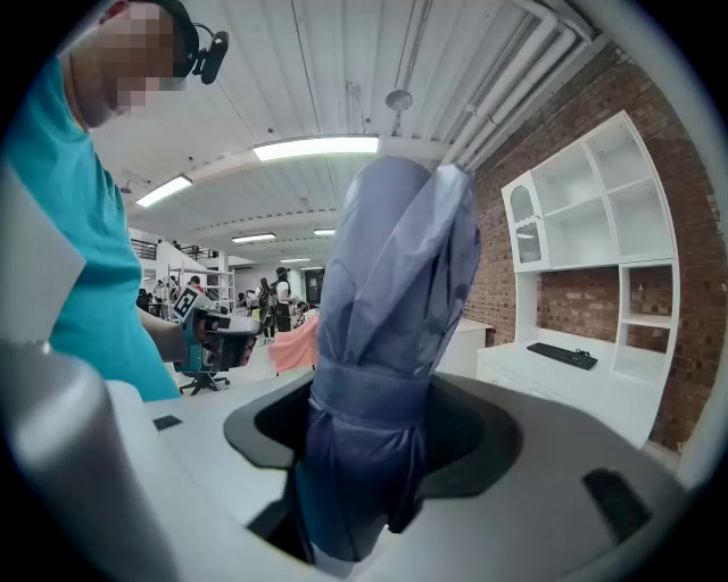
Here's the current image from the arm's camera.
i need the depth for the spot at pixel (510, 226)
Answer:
About 0.991 metres.
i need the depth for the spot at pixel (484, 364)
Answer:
About 0.918 metres.
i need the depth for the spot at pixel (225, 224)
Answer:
About 3.325 metres.
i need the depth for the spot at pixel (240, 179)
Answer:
About 1.987 metres.
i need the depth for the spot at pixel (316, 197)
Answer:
About 2.877 metres.
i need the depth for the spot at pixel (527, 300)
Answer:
About 0.996 metres.
